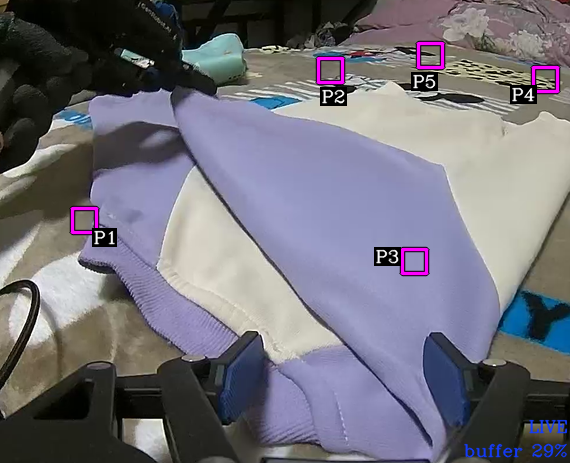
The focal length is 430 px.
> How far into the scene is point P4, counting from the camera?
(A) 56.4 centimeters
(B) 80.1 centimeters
B
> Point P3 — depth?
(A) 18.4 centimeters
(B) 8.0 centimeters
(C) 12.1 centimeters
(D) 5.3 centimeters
A
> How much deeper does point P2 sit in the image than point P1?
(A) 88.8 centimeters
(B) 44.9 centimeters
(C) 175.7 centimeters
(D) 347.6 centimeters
B
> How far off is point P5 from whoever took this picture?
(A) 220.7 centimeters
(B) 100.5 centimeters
B
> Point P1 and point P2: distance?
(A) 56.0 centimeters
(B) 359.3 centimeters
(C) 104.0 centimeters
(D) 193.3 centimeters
A
